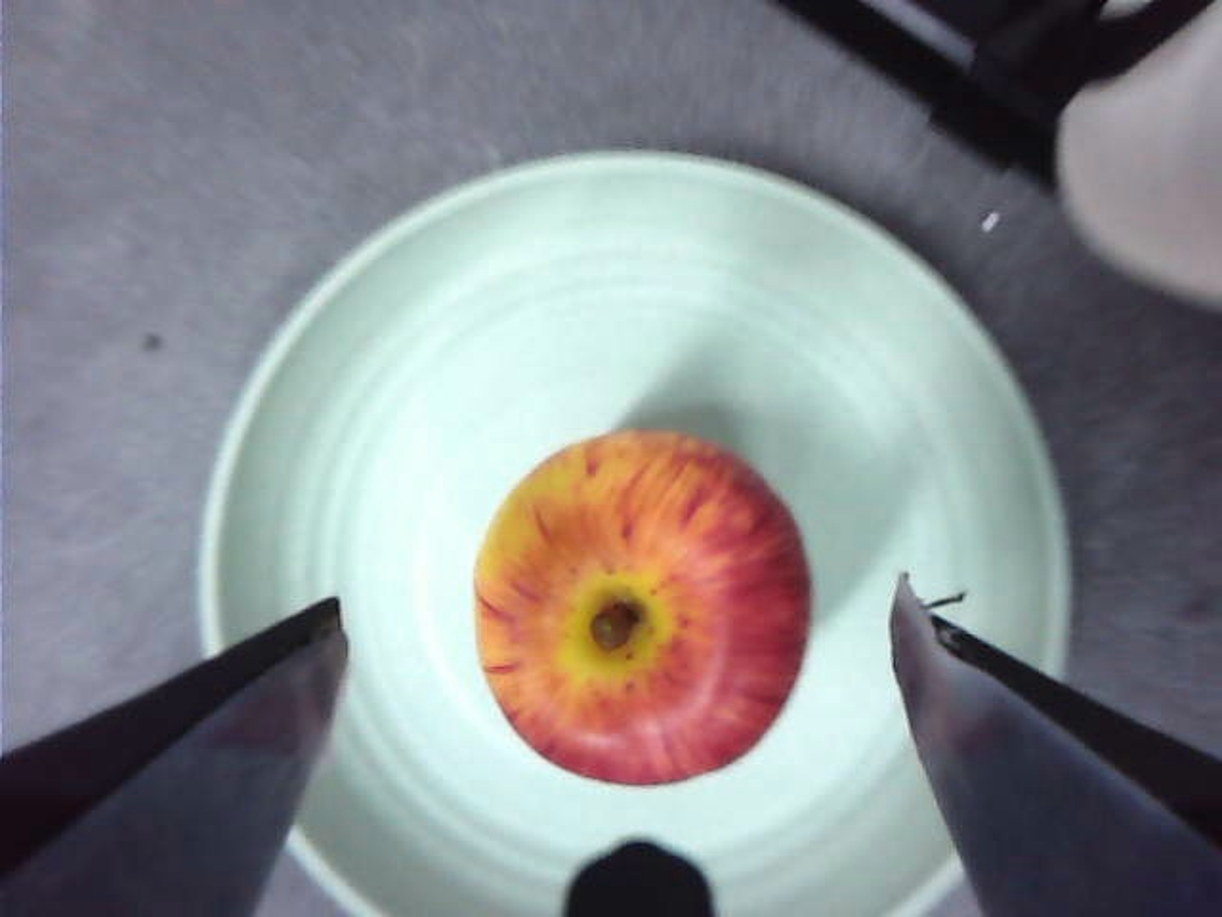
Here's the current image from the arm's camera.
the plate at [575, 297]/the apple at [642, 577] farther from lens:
plate
